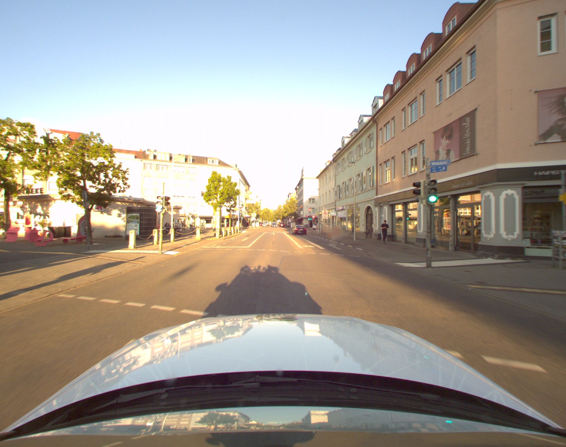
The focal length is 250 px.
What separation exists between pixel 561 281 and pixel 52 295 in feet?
40.9

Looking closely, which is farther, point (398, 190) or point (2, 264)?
point (398, 190)

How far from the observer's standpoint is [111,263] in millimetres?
9700

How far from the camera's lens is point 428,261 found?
10520 millimetres

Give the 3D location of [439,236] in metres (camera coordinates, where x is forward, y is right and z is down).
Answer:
(15.18, 9.19, 0.72)

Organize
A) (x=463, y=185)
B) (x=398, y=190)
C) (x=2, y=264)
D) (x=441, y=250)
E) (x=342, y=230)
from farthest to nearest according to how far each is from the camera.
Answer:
1. (x=342, y=230)
2. (x=398, y=190)
3. (x=441, y=250)
4. (x=463, y=185)
5. (x=2, y=264)

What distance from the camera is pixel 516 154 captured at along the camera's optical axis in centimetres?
1069

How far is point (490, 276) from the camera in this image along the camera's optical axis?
742 cm

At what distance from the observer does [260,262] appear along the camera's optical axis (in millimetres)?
9253

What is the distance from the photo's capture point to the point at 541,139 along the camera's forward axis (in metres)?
10.4

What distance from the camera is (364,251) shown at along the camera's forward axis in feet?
49.5

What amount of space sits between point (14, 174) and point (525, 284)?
32.3m

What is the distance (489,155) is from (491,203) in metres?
2.06

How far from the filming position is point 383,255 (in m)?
12.5

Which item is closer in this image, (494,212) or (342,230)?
(494,212)

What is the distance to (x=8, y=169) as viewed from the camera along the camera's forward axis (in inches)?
784

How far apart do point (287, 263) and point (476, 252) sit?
9.72 m

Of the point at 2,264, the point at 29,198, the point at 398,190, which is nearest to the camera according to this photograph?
the point at 2,264

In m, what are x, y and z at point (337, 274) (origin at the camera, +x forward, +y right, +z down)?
(7.26, 1.53, 1.46)

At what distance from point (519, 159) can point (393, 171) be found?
32.1ft

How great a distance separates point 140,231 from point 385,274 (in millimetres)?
19048

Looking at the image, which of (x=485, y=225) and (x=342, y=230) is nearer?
(x=485, y=225)

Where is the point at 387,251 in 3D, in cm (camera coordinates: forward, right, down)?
(1389, 564, 151)
